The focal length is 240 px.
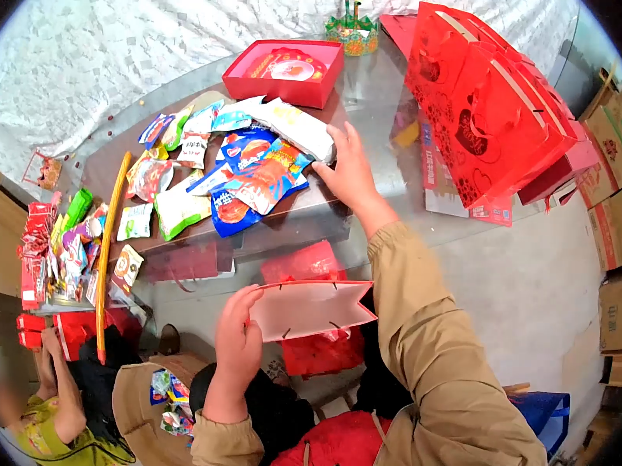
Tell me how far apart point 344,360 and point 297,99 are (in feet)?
2.193

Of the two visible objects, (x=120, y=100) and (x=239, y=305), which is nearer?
(x=239, y=305)

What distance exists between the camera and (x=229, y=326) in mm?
297

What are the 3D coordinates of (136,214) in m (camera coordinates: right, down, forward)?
(-0.441, -0.051, 0.489)

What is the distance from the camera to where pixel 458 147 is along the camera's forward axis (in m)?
0.394

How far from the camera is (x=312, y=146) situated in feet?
1.397

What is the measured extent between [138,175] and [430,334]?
708 millimetres

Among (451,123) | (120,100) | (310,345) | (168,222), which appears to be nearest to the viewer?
(451,123)

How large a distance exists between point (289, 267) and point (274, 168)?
271 millimetres

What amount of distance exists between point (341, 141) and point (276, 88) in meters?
0.276

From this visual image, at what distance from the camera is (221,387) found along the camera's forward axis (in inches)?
10.65

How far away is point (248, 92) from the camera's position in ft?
1.747

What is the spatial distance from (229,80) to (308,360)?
75.3cm

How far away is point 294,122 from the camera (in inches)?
17.12

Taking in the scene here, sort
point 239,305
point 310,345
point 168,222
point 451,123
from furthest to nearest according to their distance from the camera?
point 310,345 → point 168,222 → point 451,123 → point 239,305

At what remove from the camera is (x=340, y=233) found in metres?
0.869

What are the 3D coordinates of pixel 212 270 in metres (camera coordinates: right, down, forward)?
(-0.313, 0.119, 0.712)

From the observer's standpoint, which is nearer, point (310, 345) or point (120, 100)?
point (310, 345)

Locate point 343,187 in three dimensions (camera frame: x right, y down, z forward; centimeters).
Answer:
(5.4, -7.6, 39.4)

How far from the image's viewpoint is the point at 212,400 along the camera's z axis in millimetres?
268

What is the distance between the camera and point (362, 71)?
1088 mm

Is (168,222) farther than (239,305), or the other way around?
(168,222)

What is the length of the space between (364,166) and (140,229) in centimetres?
52.2
